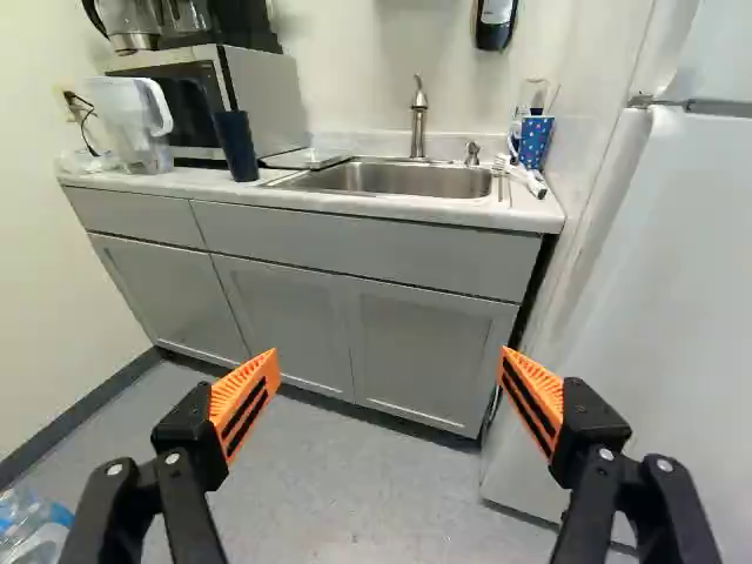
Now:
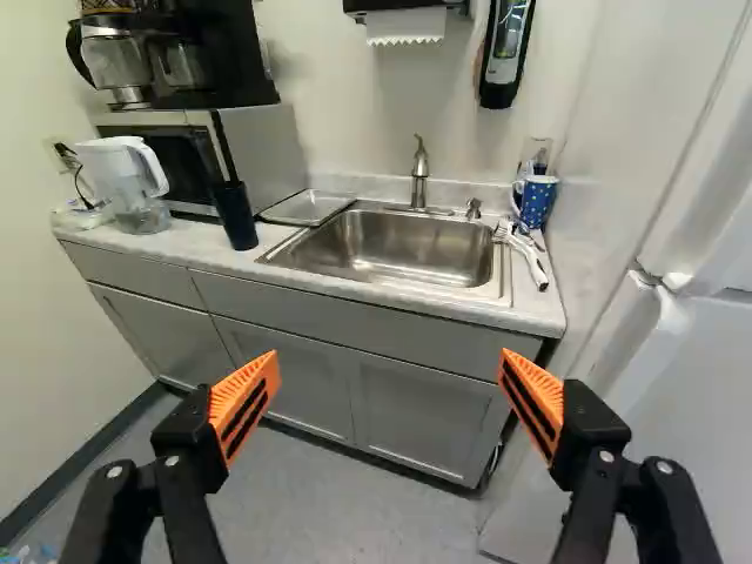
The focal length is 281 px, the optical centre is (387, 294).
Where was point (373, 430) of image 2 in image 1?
[372, 377]
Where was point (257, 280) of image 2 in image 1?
[258, 204]
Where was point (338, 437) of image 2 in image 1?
[337, 392]
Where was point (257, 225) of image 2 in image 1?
[260, 169]
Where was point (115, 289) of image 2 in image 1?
[116, 237]
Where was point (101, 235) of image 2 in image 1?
[105, 177]
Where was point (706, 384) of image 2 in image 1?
[706, 205]
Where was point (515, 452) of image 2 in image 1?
hidden
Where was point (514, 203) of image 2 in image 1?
[512, 147]
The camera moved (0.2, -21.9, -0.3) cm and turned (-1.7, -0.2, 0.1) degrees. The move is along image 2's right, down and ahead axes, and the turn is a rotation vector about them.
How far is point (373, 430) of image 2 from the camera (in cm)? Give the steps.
In image 1: (372, 377)
Lens distortion: small
Corrected for the turn = (372, 377) rotated by (1.7, 0.2, -0.1) degrees = (373, 368)
Parallax in y = 368 − 430 = -62 px
Pixels from centre = 368 − 294 = 74 px
Depth = (focal length × move down − pixels from centre × move ahead) / parallax = (281 × (-21.9) − 74 × (-0.3)) / (-62) = (-6153.9 − (-22.2)) / (-62) = -6131.7 / (-62) = 98.9 cm
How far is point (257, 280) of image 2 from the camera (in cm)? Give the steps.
In image 1: (258, 204)
Lens distortion: small
Corrected for the turn = (258, 204) rotated by (1.7, 0.2, -0.1) degrees = (258, 195)
Parallax in y = 195 − 280 = -85 px
Pixels from centre = 195 − 294 = -99 px
Depth = (focal length × move down − pixels from centre × move ahead) / parallax = (281 × (-21.9) − (-99) × (-0.3)) / (-85) = (-6153.9 − 29.7) / (-85) = -6183.6 / (-85) = 72.7 cm
